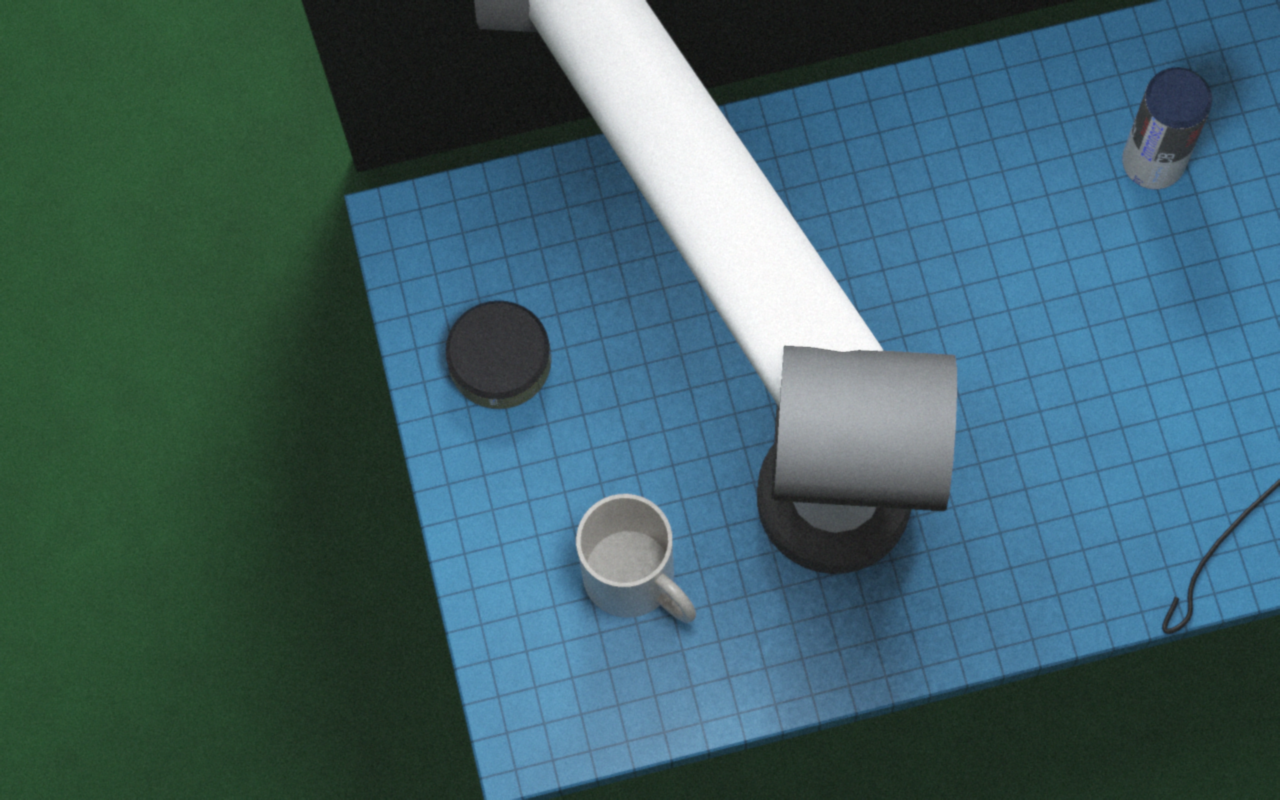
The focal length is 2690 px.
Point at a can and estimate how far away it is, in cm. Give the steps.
Position in the image: (1166, 127)
Edge pixels: (1136, 116), (1196, 140)
Size in pixels = sqrt((1196 - 1136)**2 + (140 - 116)**2) = 65 px
Real size ~ 5.2 cm
Depth = focal length * real size / size in pixels = 2690 * 5.2 / 65 = 215.2 cm
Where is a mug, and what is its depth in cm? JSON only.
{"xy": [630, 559], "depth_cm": 215.7}
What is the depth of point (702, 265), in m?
1.679
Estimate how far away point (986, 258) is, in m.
2.233
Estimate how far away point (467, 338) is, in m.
2.185
